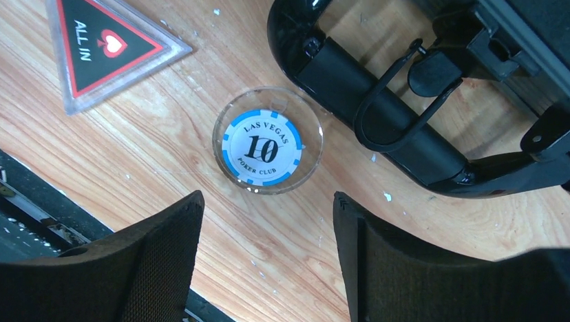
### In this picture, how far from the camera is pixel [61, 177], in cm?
Approx. 16.9 cm

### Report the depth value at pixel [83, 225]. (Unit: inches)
Approx. 8.0 in

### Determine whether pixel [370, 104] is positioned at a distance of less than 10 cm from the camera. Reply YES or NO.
NO

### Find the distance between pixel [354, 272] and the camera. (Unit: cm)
Approx. 9.6 cm

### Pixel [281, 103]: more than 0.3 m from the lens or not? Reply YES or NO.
NO

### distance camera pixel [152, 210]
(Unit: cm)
Approx. 17.5 cm

